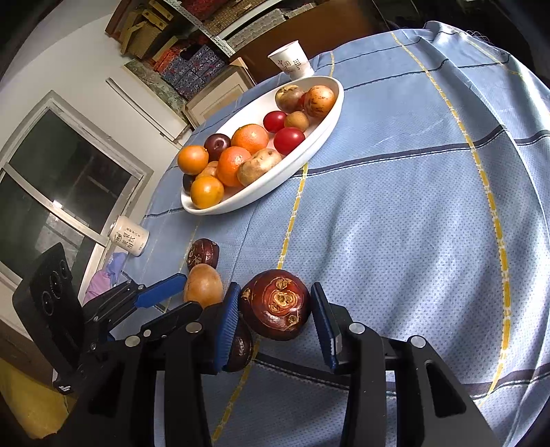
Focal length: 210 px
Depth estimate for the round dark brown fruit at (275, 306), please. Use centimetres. I'd say 10.9 centimetres.
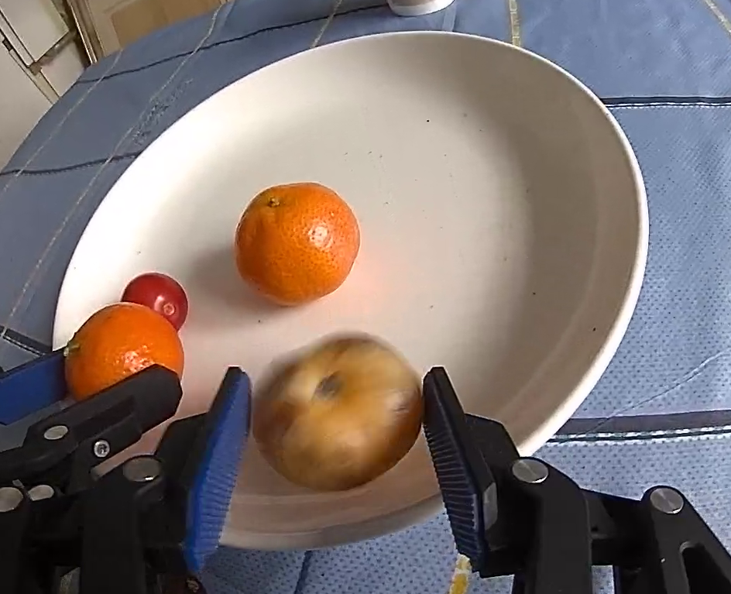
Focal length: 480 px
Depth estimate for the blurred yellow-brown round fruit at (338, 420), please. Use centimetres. I'd say 11.2 centimetres.
